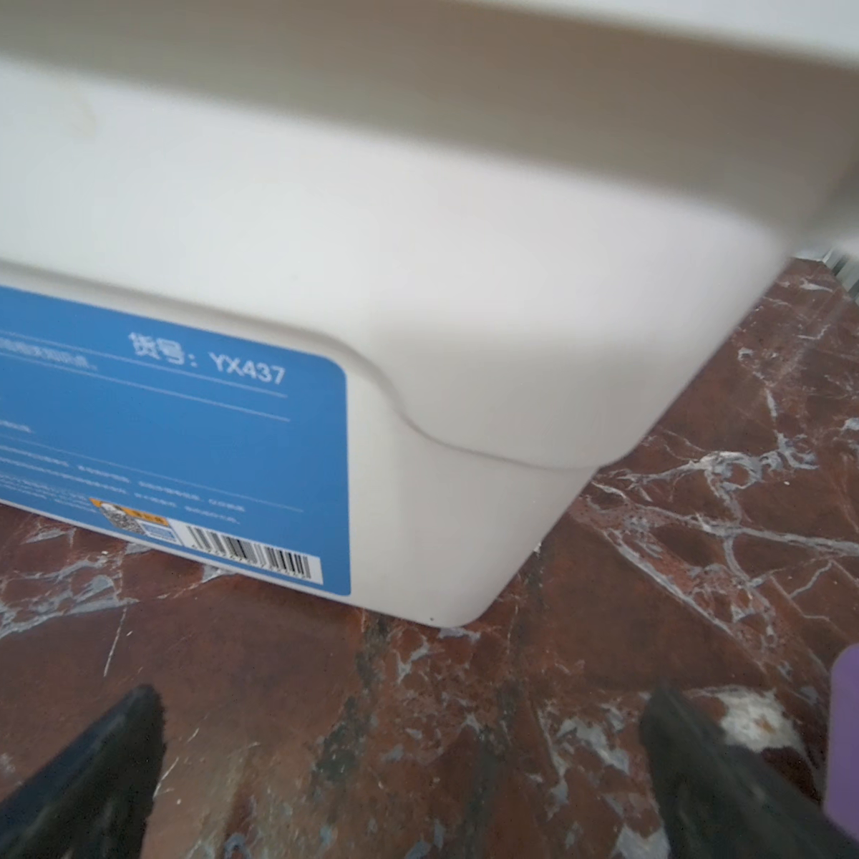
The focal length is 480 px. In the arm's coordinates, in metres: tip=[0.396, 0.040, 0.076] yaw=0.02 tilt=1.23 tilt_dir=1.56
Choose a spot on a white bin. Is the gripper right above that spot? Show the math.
White bin: at (398, 297)
Going straight down, the gripper lands at: (373, 783)
Offset right in the image: about -0.004 m
Offset up in the image: about 0.028 m
Image right, in the arm's axes = (cos(yaw), sin(yaw)) = (cos(0.02), sin(0.02)) = (1.000, 0.020)
Image up, in the arm's axes = (-sin(yaw), cos(yaw)) = (-0.020, 1.000)
Move = offset right * image right + offset up * image up = -0.004 * (1.000, 0.020) + 0.028 * (-0.020, 1.000) = (-0.005, 0.028) m
Goal = tip + move = (0.396, 0.040) + (-0.005, 0.028) = (0.391, 0.068) m
Distance to move = sqrt((-0.005)^2 + 0.028^2) = 0.028 m
Lined up (within 0.02 m)? 0.028 >= 0.02, so no
